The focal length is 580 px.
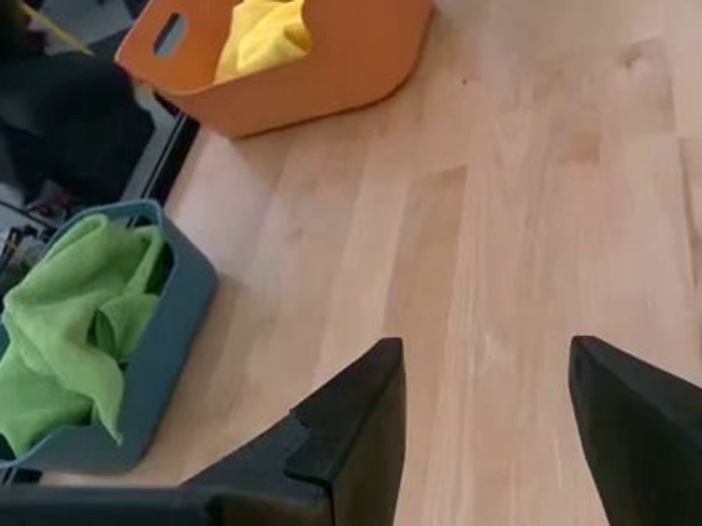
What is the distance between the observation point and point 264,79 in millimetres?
507

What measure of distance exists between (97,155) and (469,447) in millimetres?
2793

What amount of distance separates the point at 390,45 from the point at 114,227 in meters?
0.26

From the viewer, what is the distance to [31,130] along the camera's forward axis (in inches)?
12.29

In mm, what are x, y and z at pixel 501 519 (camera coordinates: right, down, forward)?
(72, 122, 267)

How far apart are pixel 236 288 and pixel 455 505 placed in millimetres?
267

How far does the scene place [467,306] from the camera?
1.134ft

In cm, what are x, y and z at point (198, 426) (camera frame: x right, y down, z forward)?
(-10.4, 11.4, 42.1)

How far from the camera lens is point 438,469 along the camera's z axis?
29.9 centimetres

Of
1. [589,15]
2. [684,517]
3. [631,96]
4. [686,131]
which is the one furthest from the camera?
[589,15]

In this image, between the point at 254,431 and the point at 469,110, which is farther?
the point at 469,110

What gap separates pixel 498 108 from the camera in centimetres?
42.7

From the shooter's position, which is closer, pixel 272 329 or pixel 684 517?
pixel 684 517

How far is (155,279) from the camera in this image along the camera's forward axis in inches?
18.23

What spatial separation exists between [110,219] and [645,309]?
1.336ft

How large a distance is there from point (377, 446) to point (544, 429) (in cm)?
22.5

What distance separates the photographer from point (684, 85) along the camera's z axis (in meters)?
0.34

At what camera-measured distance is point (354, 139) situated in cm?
50.9

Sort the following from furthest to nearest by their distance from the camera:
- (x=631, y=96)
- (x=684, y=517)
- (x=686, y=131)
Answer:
(x=631, y=96), (x=686, y=131), (x=684, y=517)

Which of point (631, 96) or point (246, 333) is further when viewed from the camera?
point (246, 333)

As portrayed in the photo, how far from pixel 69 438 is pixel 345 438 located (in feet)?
1.25

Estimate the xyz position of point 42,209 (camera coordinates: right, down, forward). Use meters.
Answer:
(-1.419, -0.249, 2.920)

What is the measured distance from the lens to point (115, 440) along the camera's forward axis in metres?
0.41
